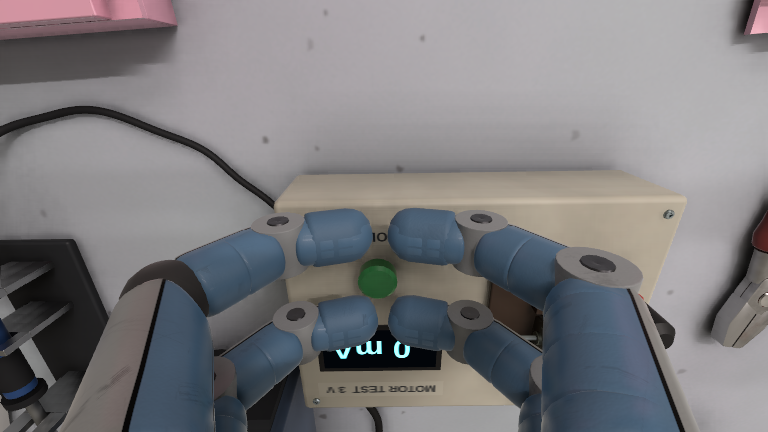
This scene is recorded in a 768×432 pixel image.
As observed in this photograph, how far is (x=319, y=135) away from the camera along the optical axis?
177 millimetres

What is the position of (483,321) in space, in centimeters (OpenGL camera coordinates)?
(3.4, -3.6, -11.3)

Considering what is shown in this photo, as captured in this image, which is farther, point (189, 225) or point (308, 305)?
point (189, 225)

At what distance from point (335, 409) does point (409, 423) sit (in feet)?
0.204

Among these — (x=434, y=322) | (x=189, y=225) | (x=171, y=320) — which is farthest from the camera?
(x=189, y=225)

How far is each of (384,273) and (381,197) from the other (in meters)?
0.034

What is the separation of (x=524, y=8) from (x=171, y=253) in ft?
0.784

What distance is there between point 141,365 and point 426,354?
14.6 centimetres

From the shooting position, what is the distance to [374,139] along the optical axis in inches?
6.99

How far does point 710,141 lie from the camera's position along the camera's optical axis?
178 mm

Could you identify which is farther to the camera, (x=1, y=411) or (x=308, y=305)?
(x=1, y=411)

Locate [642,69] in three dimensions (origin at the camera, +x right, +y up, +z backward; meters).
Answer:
(0.129, 0.073, -0.164)

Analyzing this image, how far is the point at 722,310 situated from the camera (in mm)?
216

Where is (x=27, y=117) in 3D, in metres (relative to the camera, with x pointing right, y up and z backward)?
(-0.185, 0.051, -0.170)

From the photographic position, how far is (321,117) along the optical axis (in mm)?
173

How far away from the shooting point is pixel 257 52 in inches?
6.34

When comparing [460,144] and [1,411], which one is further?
[1,411]

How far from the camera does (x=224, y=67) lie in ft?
0.537

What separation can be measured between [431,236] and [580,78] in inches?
5.14

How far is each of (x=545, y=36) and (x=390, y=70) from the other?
0.250ft

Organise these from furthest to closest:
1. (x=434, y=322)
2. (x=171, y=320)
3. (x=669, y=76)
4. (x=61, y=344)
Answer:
(x=61, y=344) → (x=669, y=76) → (x=434, y=322) → (x=171, y=320)

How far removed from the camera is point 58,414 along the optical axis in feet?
0.680

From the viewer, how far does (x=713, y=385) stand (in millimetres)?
251
